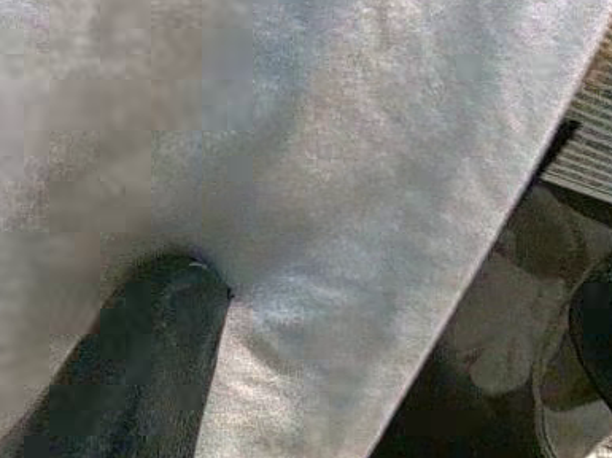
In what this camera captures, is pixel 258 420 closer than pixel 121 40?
No

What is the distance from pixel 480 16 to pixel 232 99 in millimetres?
34

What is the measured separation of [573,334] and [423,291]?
26 mm

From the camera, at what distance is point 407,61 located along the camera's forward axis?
0.275 ft

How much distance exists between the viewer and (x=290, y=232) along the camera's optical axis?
97 mm

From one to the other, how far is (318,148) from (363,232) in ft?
0.053

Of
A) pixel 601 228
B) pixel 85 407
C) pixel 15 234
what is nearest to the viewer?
pixel 85 407

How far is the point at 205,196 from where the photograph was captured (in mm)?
93

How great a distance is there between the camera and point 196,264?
0.316ft

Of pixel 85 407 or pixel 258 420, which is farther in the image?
pixel 258 420

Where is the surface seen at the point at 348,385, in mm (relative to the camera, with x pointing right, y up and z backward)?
(8, -28, -115)

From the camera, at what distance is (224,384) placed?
4.43 inches

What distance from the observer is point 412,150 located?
0.299 feet

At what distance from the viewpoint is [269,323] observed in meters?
0.107

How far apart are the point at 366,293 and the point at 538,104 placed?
0.130 ft

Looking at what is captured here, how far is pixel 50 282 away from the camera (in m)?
0.097

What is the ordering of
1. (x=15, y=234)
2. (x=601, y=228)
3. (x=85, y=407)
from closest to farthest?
(x=85, y=407), (x=15, y=234), (x=601, y=228)

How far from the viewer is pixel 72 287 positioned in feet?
0.322

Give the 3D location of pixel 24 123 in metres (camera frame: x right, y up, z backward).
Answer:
(-0.034, 0.013, -0.082)

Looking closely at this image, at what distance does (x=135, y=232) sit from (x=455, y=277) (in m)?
0.049

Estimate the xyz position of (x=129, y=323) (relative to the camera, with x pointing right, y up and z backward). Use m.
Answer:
(-0.021, -0.011, -0.077)

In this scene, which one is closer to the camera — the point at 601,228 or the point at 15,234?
the point at 15,234

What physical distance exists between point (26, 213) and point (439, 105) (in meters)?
0.058
